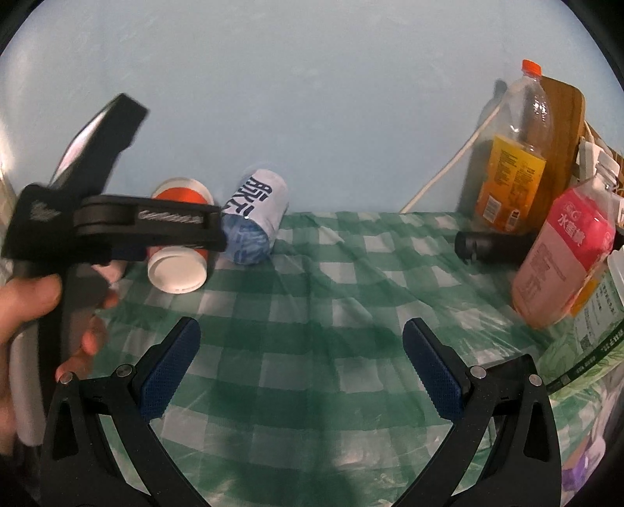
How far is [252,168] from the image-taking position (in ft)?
0.988

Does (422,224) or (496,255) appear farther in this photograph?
(422,224)

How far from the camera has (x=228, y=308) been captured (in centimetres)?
21.6

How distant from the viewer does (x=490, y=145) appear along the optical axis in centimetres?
24.7

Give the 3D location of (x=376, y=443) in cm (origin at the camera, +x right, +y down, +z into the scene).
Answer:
(5.1, 13.1, 12.1)

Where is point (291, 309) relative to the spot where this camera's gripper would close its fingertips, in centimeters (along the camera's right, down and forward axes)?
(-1.2, 1.4, 8.6)

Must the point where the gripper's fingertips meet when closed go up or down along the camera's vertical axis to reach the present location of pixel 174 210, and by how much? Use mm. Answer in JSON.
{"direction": "up", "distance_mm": 60}

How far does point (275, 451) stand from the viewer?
121 millimetres

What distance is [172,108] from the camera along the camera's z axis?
236 mm

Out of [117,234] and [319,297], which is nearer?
[117,234]

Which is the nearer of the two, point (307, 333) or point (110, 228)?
point (110, 228)

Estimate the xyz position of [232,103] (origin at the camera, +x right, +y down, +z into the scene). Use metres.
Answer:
(-0.085, -0.182, 0.240)

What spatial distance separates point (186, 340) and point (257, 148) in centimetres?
25.8

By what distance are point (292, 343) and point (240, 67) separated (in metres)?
0.298

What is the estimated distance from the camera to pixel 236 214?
21.5 cm

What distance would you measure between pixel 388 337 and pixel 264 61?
1.029 feet

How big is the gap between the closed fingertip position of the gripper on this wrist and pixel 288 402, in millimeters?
75

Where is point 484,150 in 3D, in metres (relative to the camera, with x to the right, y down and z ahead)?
(0.272, -0.154, 0.255)

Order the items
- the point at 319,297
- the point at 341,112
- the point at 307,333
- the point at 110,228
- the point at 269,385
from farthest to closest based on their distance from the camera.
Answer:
1. the point at 341,112
2. the point at 319,297
3. the point at 307,333
4. the point at 269,385
5. the point at 110,228

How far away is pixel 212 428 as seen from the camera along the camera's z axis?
0.131 m

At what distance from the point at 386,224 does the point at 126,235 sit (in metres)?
0.293

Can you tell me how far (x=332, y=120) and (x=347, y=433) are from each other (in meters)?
0.313

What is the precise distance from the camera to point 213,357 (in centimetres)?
17.7

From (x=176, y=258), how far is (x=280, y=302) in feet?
0.345

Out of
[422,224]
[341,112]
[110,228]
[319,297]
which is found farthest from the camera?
[422,224]

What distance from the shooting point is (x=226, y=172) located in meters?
0.304

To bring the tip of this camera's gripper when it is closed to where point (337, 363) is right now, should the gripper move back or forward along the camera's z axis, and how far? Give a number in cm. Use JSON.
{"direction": "forward", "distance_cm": 4.3}
